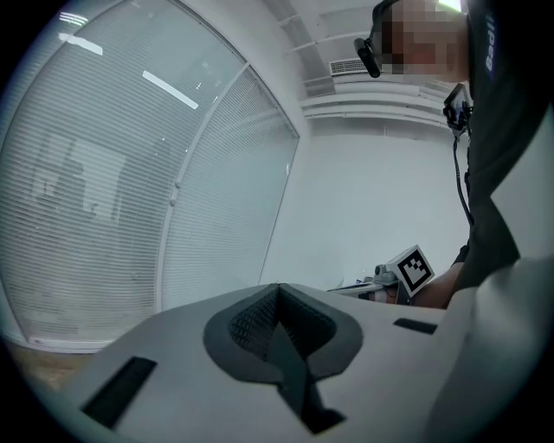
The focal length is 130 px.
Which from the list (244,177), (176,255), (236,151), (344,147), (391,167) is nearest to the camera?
(176,255)

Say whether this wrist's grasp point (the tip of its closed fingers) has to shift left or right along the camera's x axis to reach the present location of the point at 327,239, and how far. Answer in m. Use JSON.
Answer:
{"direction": "right", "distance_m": 0.592}

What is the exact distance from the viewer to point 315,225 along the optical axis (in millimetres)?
1584

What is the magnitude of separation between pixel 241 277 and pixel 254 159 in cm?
117.8

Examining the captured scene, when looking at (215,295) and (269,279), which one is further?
(269,279)

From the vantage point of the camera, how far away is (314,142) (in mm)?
1819

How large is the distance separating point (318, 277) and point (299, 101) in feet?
7.845

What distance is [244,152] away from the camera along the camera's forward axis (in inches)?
40.19

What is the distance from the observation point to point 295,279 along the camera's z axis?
5.152 feet

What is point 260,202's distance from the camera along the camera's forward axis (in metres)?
1.317

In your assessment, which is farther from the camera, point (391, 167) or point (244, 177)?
point (391, 167)

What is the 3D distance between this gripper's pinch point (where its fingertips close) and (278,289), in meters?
0.010

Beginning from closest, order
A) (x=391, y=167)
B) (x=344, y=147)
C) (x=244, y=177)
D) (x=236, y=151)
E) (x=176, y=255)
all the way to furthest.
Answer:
(x=176, y=255)
(x=236, y=151)
(x=244, y=177)
(x=391, y=167)
(x=344, y=147)

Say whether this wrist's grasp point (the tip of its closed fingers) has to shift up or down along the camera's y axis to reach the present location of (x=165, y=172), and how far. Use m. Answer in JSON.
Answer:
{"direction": "up", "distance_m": 0.338}

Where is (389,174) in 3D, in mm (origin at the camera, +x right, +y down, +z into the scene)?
(1382, -580, 1260)

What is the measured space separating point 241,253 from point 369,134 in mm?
2288

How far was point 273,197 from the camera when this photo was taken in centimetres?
146.3

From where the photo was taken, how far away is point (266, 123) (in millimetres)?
1128

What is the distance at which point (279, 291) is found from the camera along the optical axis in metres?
0.104

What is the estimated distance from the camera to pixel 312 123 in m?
1.888

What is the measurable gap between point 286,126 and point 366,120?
4.348 ft

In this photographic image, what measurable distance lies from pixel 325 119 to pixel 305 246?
6.846 ft

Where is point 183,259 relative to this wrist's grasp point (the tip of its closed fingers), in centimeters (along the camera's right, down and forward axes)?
(-65.8, 21.0, 67.3)

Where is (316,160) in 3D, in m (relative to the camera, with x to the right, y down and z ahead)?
(0.566, -0.884, 1.746)

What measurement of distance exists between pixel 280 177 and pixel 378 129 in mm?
1666

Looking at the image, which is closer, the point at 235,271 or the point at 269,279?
the point at 235,271

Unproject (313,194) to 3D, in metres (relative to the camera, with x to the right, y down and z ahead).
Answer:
(0.484, -0.362, 1.673)
